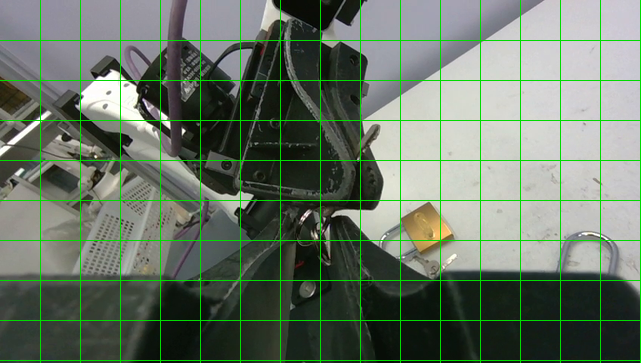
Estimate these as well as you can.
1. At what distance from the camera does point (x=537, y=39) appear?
Approx. 586 millimeters
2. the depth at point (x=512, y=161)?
Approx. 462 millimeters
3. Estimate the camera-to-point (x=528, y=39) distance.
Approx. 599 millimeters
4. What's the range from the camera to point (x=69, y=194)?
Approx. 2511 millimeters
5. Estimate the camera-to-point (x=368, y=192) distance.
Approx. 121 millimeters
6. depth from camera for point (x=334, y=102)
Approx. 166 millimeters
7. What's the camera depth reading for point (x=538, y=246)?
Approx. 375 millimeters
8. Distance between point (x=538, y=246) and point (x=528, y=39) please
Approx. 426 millimeters
